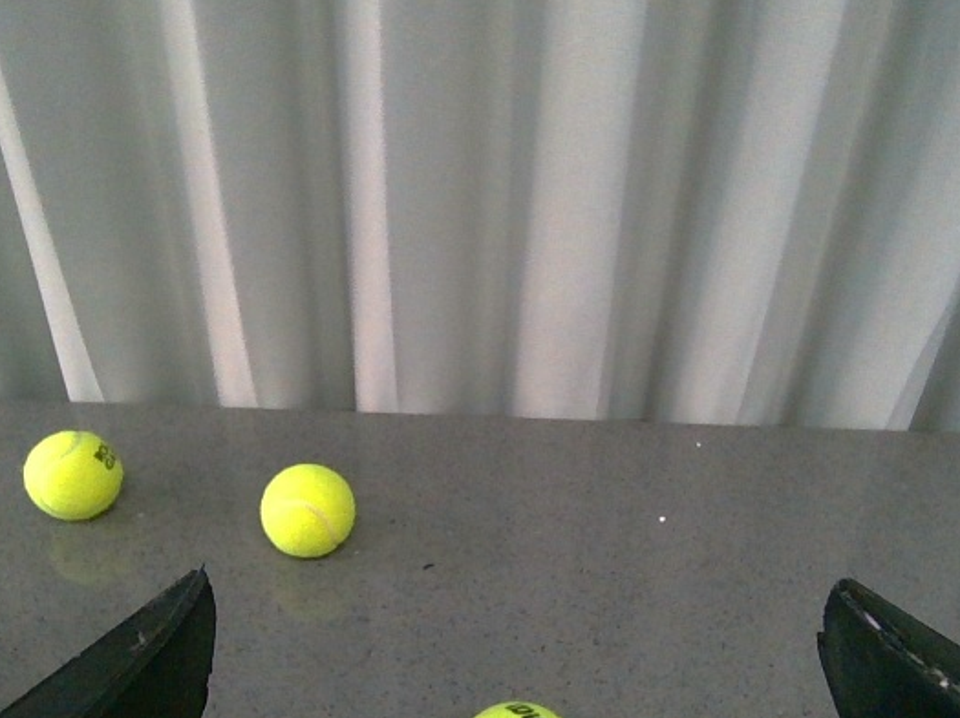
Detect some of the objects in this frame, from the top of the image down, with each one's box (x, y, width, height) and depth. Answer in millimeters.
1. yellow tennis ball: [24, 431, 99, 90]; 539 mm
2. yellow tennis ball: [260, 464, 95, 93]; 507 mm

